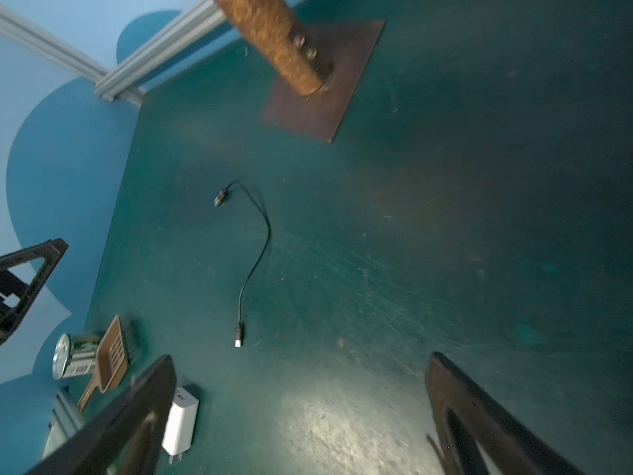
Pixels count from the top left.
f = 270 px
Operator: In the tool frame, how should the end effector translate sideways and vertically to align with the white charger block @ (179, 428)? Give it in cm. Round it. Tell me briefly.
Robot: It's 15 centimeters left and 27 centimeters down.
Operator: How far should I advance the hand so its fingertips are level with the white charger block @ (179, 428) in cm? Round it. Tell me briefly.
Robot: Still 13 centimeters.
